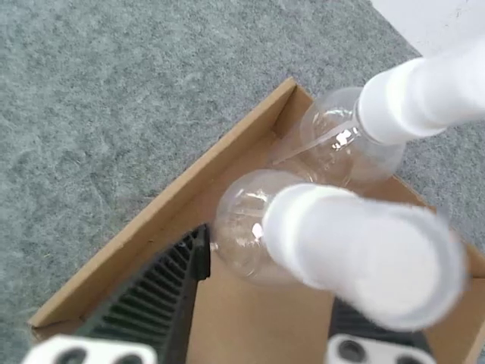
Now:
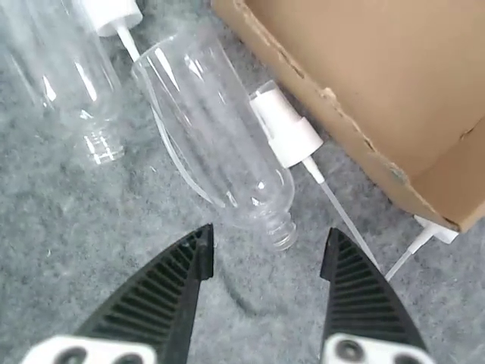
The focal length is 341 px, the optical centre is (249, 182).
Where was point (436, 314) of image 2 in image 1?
out of view
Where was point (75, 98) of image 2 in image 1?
out of view
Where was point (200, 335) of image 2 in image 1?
out of view
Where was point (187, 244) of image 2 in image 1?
on the gripper
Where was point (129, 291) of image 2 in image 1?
on the gripper
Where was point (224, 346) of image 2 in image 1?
out of view
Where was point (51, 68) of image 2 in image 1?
out of view
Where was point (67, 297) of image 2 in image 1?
out of view
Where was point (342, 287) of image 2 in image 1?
on the gripper
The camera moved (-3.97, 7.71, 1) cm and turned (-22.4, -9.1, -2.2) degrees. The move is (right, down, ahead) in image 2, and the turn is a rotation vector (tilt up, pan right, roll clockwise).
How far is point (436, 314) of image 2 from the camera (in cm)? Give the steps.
Match in image 1: out of view, so can't triangulate
Estimated depth ≈ 21.7 cm
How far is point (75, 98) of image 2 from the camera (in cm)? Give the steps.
Match in image 1: out of view, so can't triangulate
Estimated depth ≈ 18.2 cm
